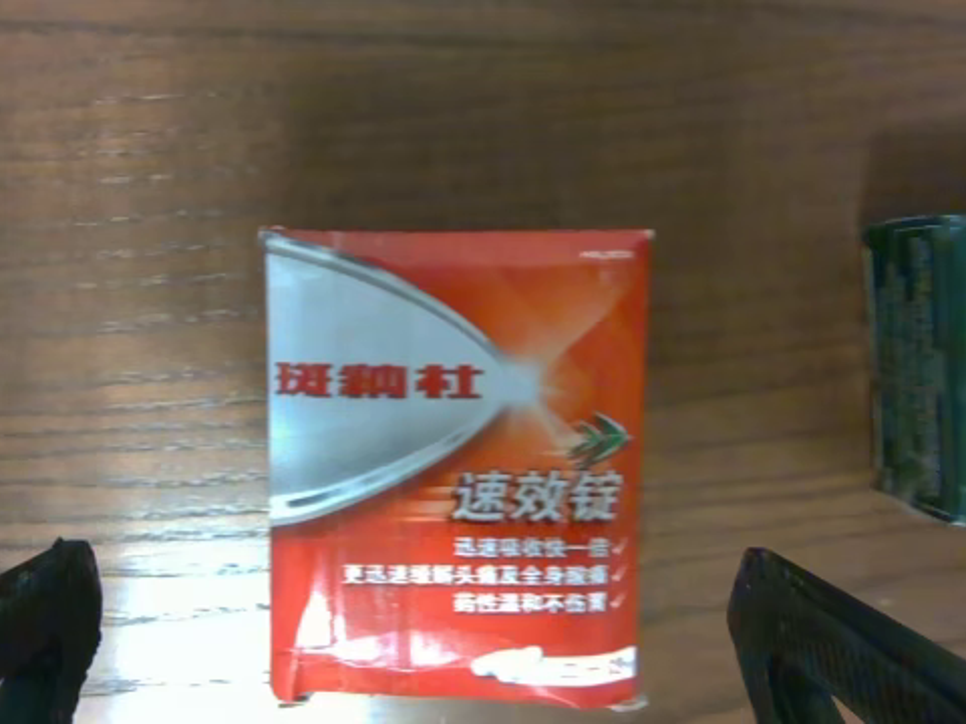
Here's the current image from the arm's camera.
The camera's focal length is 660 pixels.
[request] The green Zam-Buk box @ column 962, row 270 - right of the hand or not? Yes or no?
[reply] yes
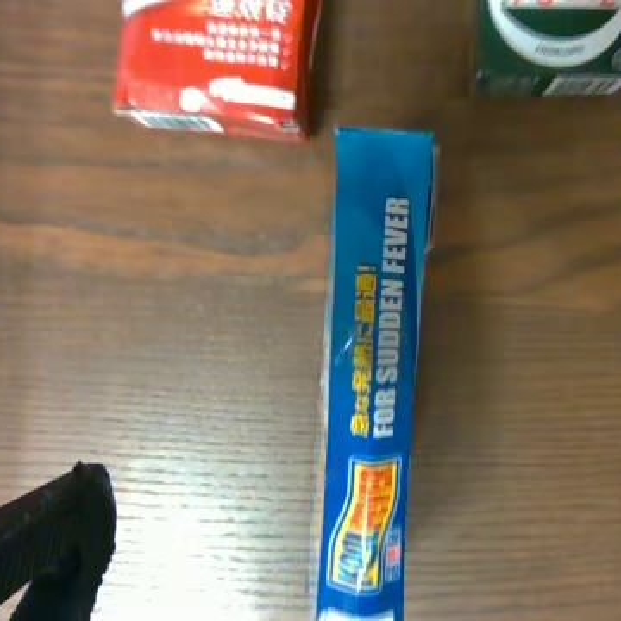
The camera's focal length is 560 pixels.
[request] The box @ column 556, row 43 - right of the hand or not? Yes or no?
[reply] yes
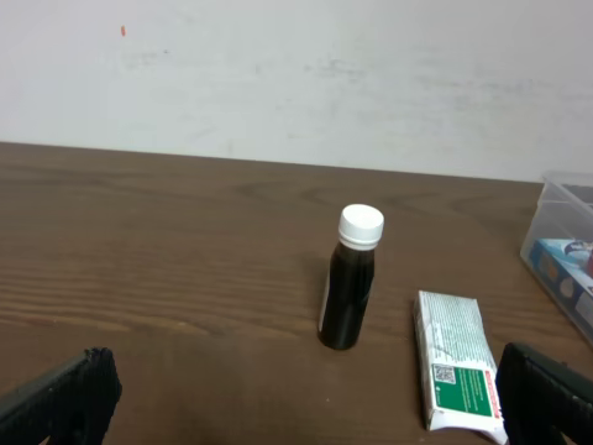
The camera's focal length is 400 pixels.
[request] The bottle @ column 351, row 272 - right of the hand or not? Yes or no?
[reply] yes
